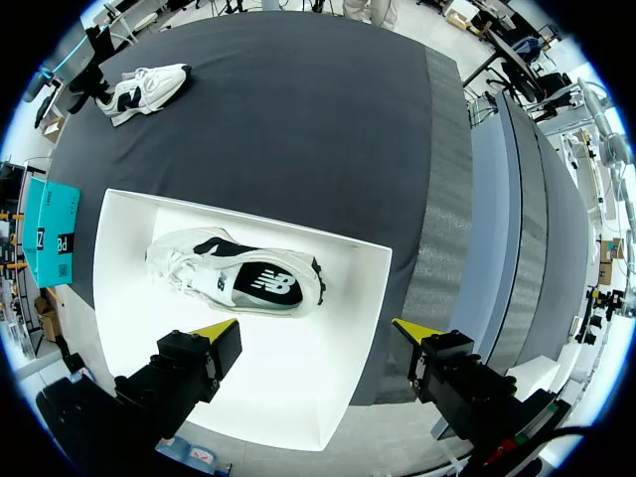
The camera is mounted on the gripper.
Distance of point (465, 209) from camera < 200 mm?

No

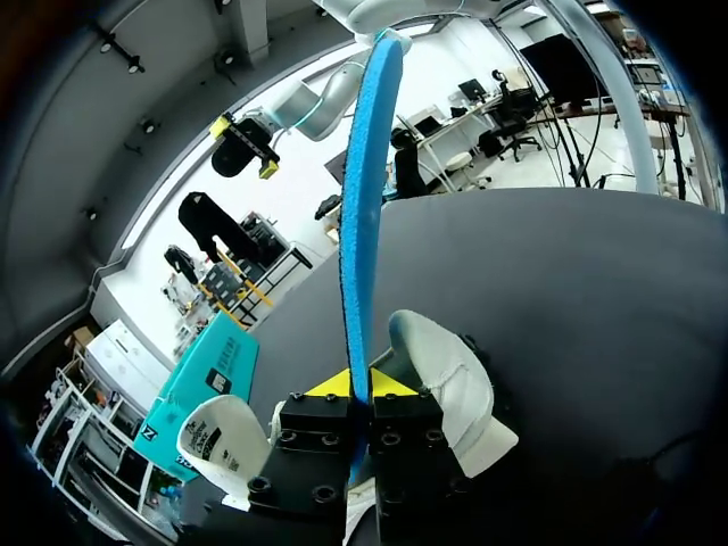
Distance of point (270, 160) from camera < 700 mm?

Yes

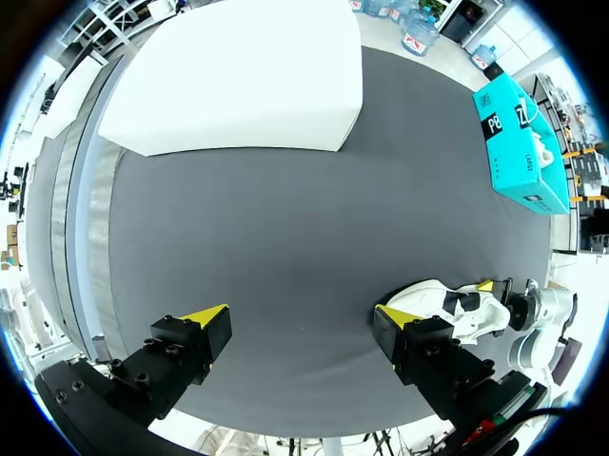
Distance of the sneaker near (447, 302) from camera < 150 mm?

No

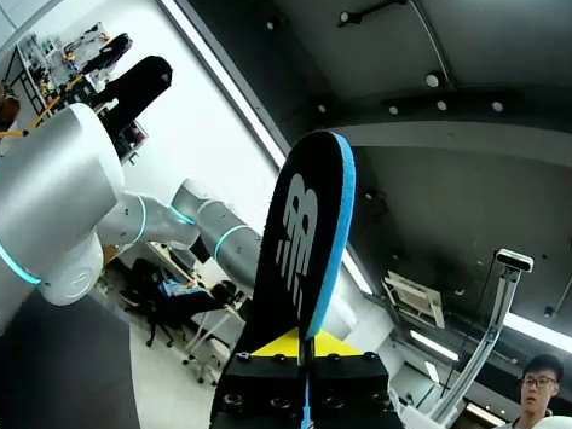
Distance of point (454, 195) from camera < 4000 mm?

Yes

